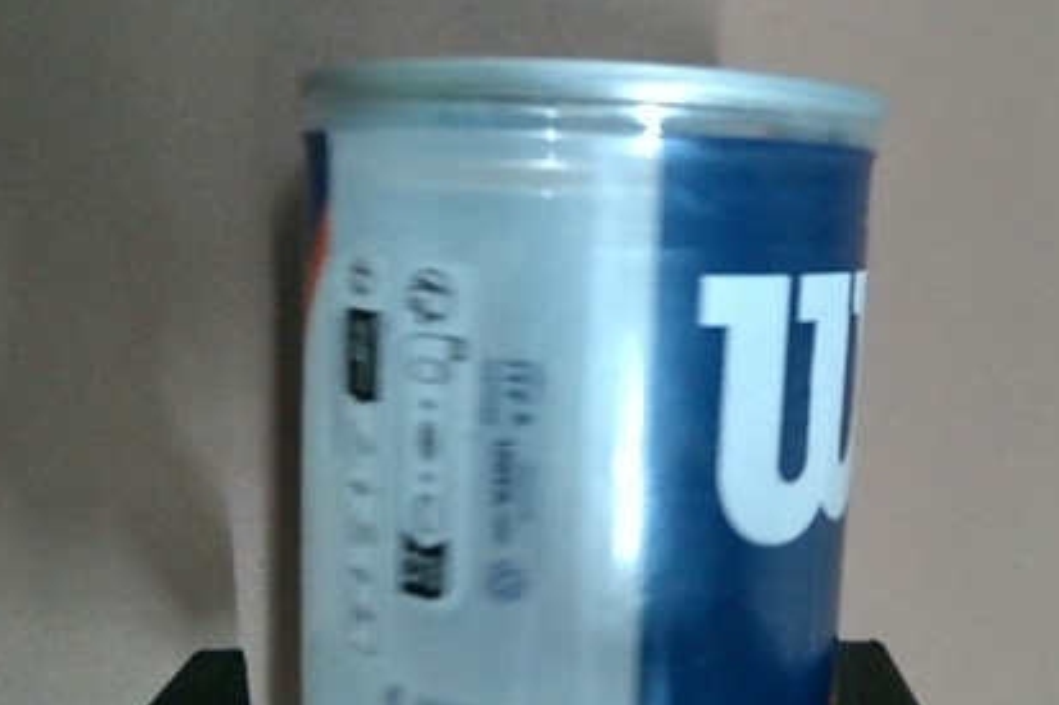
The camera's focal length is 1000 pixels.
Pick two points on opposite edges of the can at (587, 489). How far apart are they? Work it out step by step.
Actual size ≈ 7.4 cm
Endpoints: (301, 487), (847, 491)
Size in pixels = √((847 − 301)² + (491 − 487)²) = 546 px
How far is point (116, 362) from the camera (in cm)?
15.3
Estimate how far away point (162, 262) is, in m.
0.155
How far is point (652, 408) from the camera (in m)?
0.115
